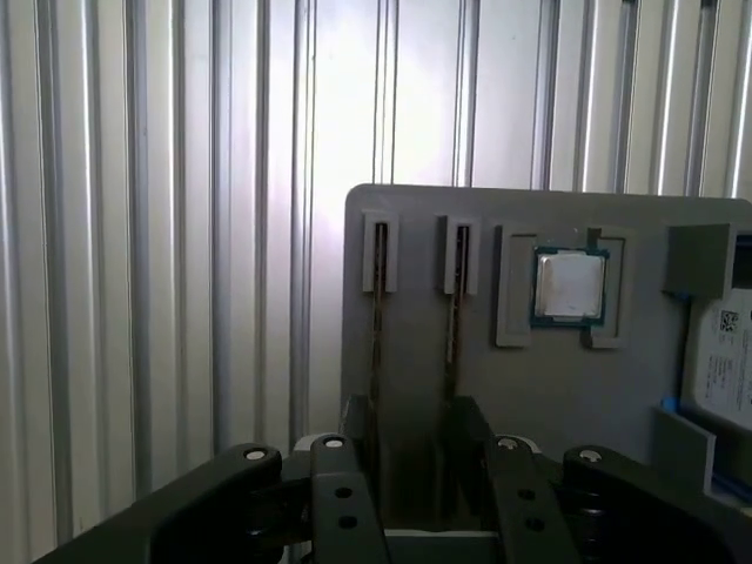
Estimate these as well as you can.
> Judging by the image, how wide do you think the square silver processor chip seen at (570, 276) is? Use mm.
about 32 mm
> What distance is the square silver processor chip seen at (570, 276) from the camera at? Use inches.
about 8.5 in
